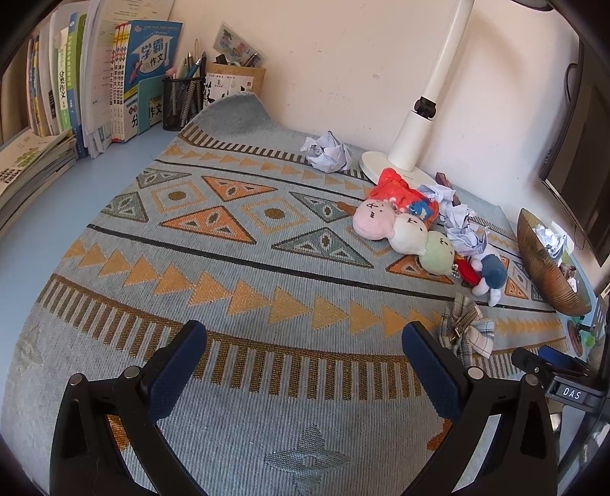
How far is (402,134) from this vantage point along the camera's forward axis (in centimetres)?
31.8

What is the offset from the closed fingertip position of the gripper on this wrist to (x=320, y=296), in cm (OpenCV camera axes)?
(1.3, -0.6, 3.1)

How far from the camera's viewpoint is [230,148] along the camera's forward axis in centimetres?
29.3

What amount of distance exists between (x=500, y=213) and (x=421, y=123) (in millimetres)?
345

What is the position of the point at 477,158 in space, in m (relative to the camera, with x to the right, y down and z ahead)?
(0.378, -0.208, 0.370)

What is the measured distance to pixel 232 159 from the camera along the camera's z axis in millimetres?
273

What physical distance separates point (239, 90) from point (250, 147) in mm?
94

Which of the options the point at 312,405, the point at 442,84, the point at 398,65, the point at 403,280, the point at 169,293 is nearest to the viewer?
the point at 312,405

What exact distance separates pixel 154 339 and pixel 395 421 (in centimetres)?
15.2

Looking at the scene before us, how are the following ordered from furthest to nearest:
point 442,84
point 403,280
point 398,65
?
1. point 398,65
2. point 442,84
3. point 403,280

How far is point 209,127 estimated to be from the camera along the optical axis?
0.948 ft

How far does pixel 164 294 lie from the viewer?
13.2cm

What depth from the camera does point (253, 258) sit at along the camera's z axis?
17.2 cm

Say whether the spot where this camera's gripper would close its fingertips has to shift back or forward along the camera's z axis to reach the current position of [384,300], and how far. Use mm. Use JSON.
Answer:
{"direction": "forward", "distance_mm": 41}

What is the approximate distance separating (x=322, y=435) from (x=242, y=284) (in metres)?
0.11

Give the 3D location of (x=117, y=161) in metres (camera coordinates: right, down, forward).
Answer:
(-0.253, -0.127, 0.227)

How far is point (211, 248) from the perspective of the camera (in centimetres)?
16.9

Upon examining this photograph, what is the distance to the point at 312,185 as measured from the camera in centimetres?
26.4

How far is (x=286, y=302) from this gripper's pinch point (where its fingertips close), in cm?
2.4

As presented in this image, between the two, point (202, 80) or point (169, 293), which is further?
point (202, 80)

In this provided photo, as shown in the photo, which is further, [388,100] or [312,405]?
[388,100]

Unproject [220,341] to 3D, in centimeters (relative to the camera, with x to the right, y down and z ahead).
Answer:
(-4.7, 5.0, 12.3)

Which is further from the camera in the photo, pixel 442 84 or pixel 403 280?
pixel 442 84

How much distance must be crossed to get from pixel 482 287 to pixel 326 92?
37.7 centimetres

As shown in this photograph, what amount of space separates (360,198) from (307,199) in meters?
0.07

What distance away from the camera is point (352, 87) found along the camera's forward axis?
0.32 meters

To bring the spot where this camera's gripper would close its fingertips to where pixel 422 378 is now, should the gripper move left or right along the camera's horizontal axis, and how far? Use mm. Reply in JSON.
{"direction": "right", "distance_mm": 50}
